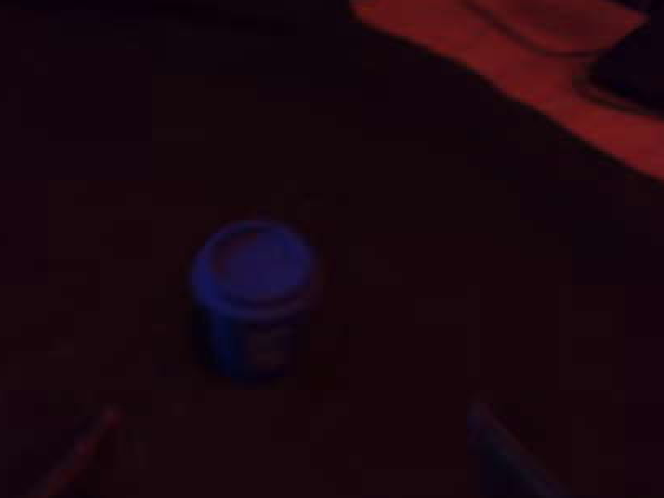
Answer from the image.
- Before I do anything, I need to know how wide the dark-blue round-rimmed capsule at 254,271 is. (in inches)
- 1.3 in
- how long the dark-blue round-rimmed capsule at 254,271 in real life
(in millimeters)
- 48 mm
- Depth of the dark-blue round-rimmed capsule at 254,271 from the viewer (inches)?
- 7.9 in
